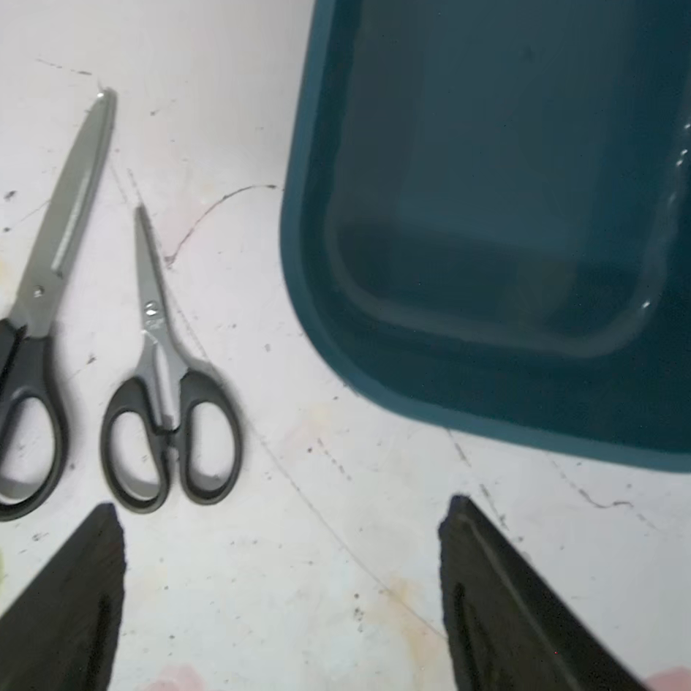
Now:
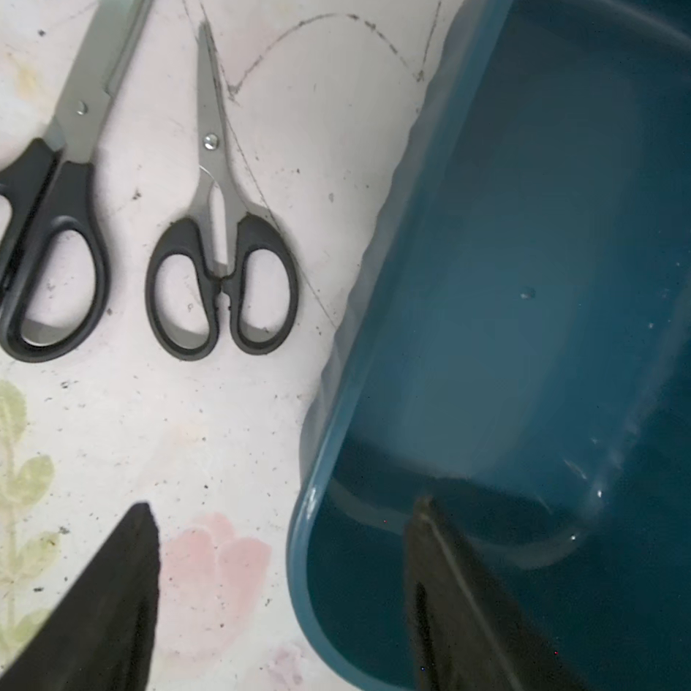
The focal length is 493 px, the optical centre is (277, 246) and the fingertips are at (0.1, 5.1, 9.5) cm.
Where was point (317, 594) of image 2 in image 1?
out of view
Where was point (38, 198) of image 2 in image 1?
[4, 371]
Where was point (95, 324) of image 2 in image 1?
[56, 482]
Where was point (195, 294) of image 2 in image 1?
[147, 447]
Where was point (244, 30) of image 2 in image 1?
[175, 208]
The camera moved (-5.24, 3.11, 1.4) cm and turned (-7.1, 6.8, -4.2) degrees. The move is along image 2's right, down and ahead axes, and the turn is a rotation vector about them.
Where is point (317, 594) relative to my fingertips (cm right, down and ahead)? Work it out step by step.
In image 1: out of view, so can't triangulate
Depth ≈ 15.1 cm
Right of the camera ≈ 1.2 cm
Down from the camera ≈ 10.0 cm
From the fingertips = (right, down, depth) - fingertips = (1.2, 10.0, 15.1) - (0.1, 5.1, 9.5) = (1.1, 4.9, 5.6) cm
Is that point where the fingertips would close? no
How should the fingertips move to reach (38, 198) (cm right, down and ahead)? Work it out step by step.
In image 1: (4, 371)
Lens distortion: small
Without the rotation = (4, 371) rotated by (7.1, -6.8, 4.2) degrees = (-78, 291)
Parallax in x = -78 - 38 = -116 px
Pixels from centre = -78 - 277 = -355 px
Depth = (focal length × move right - pixels from centre × move ahead) / parallax = (493 × (-5.24) - (-355) × 1.4) / (-116) = (-2583.32 - (-497)) / (-116) = -2086.32 / (-116) = 18.0 cm
Right of the camera = (x - centre x) × depth / focal length = (38 - 277) × 18.0 / 493 = -8.7 cm
Down from the camera = (y - centre y) × depth / focal length = (198 - 246) × 18.0 / 493 = -1.8 cm
From the fingertips = (right, down, depth) - fingertips = (-8.7, -1.8, 18.0) - (0.1, 5.1, 9.5) = (-8.8, -6.9, 8.5) cm
Is that point where the fingertips would close? no
